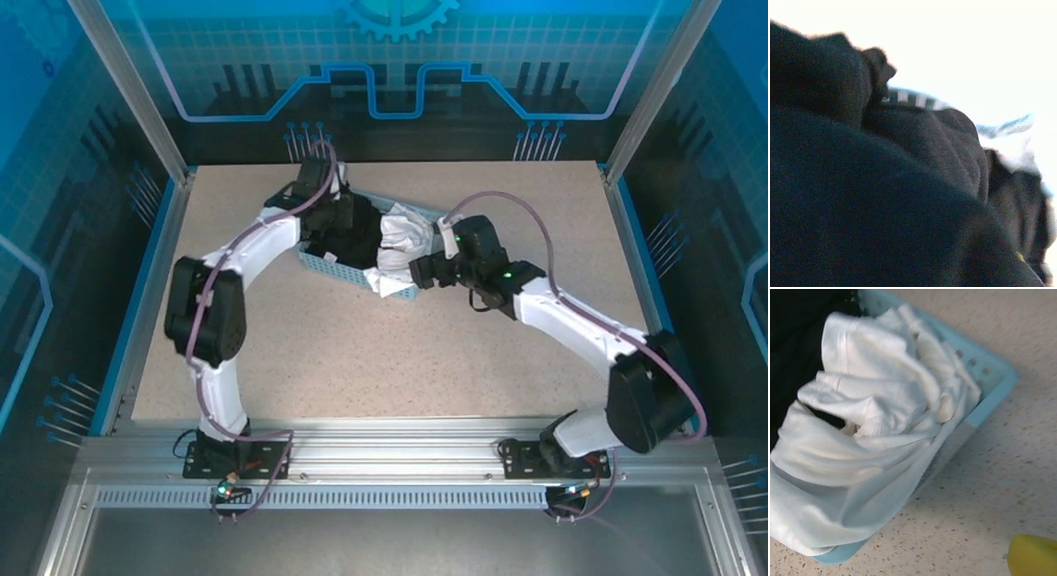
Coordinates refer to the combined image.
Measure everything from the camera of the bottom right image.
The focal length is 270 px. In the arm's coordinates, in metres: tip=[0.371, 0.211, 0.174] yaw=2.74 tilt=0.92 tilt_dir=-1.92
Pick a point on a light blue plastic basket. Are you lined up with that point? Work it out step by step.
Light blue plastic basket: pixel (986, 379)
Where the gripper would land if lowered straight down: (896, 567)
Offset right in the image ≈ 0.088 m
Offset up in the image ≈ 0.149 m
Image right, in the arm's axes = (cos(yaw), sin(yaw)) = (cos(2.74), sin(2.74)) = (-0.920, 0.391)
Image up, in the arm's axes = (-sin(yaw), cos(yaw)) = (-0.391, -0.920)
Move = offset right × image right + offset up × image up = 0.088 × (-0.920, 0.391) + 0.149 × (-0.391, -0.920) = (-0.139, -0.103) m
Target = tip + move = (0.371, 0.211) + (-0.139, -0.103) = (0.232, 0.108) m
Length of the move = √((-0.139)² + (-0.103)²) = 0.173 m
Lined up (within 0.02 m)? 0.173 ≥ 0.02, so no
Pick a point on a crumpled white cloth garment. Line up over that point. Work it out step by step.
Crumpled white cloth garment: pixel (863, 440)
Where the gripper would land if lowered straight down: (896, 567)
Offset right in the image ≈ -0.017 m
Offset up in the image ≈ 0.078 m
Image right, in the arm's axes = (cos(yaw), sin(yaw)) = (cos(2.74), sin(2.74)) = (-0.920, 0.391)
Image up, in the arm's axes = (-sin(yaw), cos(yaw)) = (-0.391, -0.920)
Move = offset right × image right + offset up × image up = -0.017 × (-0.920, 0.391) + 0.078 × (-0.391, -0.920) = (-0.015, -0.078) m
Target = tip + move = (0.371, 0.211) + (-0.015, -0.078) = (0.356, 0.133) m
Length of the move = √((-0.015)² + (-0.078)²) = 0.079 m
Lined up before moving (within 0.02 m)? 0.079 ≥ 0.02, so no
